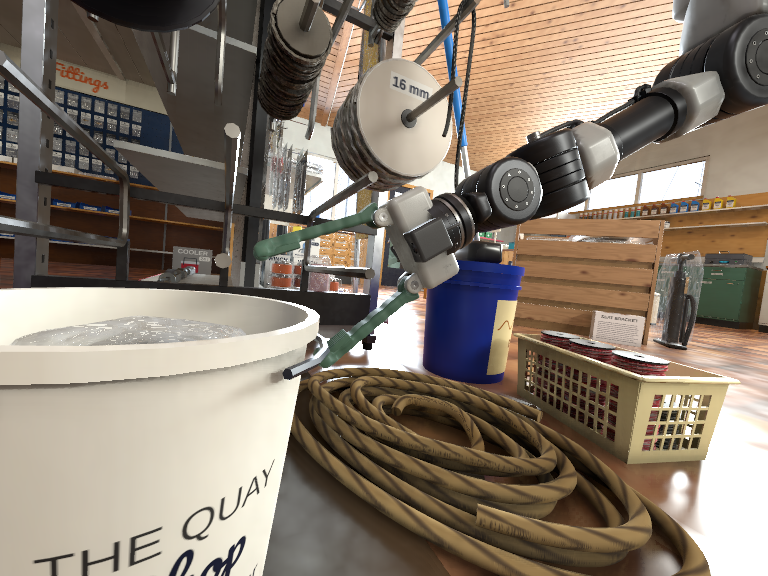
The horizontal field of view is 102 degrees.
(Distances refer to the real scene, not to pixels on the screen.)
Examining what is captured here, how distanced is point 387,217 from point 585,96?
6.152 metres

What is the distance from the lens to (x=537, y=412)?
0.634 metres

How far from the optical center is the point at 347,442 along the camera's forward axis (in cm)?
57.0

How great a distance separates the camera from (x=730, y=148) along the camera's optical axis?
15.951ft

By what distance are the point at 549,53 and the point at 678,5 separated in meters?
4.792

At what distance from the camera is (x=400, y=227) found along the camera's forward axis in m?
0.307

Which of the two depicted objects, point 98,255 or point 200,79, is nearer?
point 200,79

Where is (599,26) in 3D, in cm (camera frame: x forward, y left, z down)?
(365.8, -251.6, -305.3)

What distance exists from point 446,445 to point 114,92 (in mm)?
6159

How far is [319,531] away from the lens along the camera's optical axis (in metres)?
0.374

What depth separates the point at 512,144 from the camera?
6.152 meters

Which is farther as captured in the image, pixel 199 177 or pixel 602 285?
pixel 602 285

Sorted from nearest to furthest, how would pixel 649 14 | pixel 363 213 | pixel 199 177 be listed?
pixel 363 213 → pixel 199 177 → pixel 649 14

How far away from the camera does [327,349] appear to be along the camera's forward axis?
275mm

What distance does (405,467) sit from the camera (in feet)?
1.510

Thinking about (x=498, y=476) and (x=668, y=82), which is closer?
(x=668, y=82)

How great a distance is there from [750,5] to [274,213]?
1.032 meters

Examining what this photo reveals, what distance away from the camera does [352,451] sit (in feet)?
1.666

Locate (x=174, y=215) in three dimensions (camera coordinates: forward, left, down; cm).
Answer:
(476.2, 318.5, -110.2)

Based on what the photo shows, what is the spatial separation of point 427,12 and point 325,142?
270.3cm

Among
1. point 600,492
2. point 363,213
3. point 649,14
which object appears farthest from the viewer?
point 649,14

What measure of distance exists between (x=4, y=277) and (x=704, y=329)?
6.745 m

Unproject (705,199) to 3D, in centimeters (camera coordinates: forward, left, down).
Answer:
(496.3, -509.3, -140.2)
